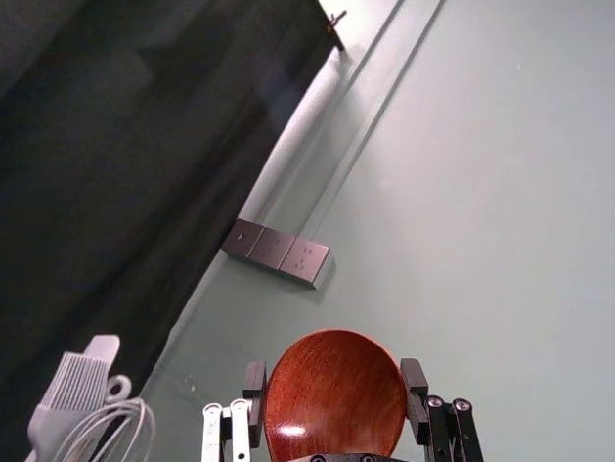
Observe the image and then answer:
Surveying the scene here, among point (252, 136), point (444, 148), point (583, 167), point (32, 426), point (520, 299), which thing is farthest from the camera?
point (252, 136)

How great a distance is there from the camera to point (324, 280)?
81.1cm

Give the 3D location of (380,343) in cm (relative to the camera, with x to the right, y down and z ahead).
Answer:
(13.6, 20.8, 71.2)

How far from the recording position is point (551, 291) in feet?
2.18

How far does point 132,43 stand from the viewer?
2.318ft

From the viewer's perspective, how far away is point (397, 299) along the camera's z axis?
0.74 metres

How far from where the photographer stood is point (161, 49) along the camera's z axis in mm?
746

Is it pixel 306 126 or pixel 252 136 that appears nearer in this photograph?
pixel 252 136

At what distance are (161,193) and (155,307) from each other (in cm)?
24.3

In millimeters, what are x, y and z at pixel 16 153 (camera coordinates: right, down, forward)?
(-484, -129, 632)

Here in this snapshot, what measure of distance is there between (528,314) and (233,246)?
1.981 ft

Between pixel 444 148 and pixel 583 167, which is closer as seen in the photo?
pixel 583 167

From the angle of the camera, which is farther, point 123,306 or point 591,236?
point 123,306

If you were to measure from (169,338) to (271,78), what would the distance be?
0.66m

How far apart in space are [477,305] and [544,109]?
0.49 meters

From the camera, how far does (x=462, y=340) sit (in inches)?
26.39

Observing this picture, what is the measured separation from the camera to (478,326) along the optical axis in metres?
0.67

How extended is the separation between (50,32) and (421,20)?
3.142 feet

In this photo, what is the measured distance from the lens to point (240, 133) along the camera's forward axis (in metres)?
0.92

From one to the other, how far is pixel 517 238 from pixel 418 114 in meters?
0.40

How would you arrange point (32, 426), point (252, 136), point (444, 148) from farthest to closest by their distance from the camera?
point (252, 136) → point (444, 148) → point (32, 426)

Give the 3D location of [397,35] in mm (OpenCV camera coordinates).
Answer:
(264, -572, 1125)

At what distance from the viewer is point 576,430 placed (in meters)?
0.56
